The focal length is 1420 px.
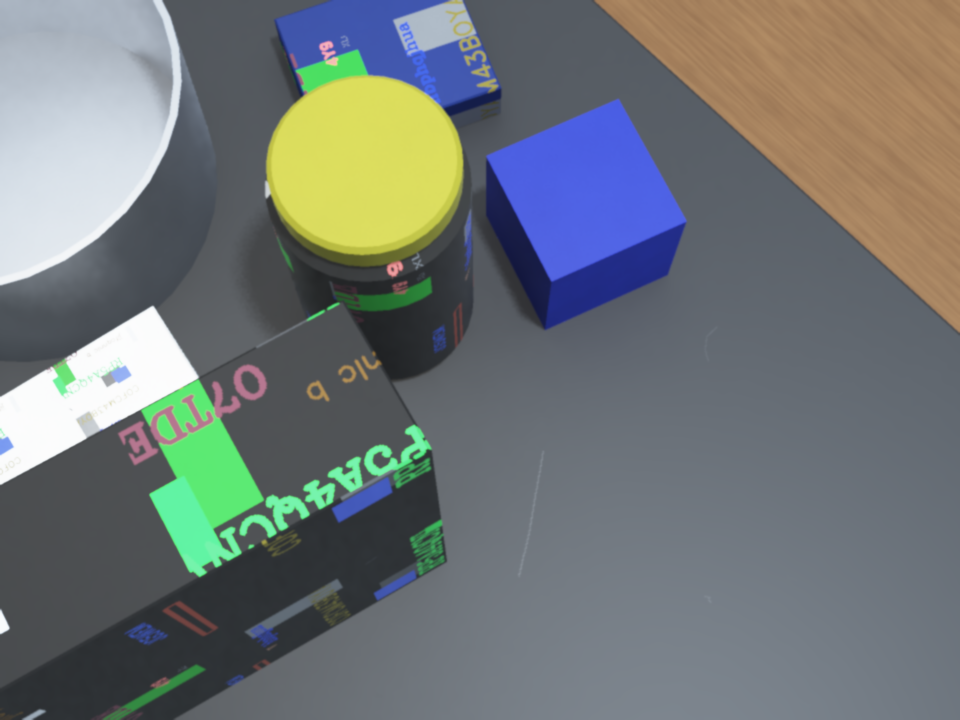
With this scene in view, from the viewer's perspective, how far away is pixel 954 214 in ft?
4.865

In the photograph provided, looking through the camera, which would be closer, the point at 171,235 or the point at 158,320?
the point at 158,320

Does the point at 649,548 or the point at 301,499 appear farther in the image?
the point at 649,548

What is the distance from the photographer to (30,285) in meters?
0.543

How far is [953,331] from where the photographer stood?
62.8cm

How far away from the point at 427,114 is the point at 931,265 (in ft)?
3.551

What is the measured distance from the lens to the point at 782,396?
619mm

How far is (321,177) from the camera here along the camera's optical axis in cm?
49.0

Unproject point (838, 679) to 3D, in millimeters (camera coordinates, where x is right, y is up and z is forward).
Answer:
(147, -131, 583)

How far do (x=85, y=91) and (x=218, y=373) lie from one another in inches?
11.61

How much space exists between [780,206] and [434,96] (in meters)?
0.164

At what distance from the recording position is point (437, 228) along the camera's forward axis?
491mm

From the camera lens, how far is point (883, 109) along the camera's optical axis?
4.984ft

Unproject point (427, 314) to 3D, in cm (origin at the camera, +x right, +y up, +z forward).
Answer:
(-2.0, 1.8, 55.1)

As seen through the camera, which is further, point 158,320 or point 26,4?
point 26,4

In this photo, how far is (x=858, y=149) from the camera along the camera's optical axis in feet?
4.938

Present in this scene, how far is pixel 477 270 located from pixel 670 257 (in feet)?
0.284
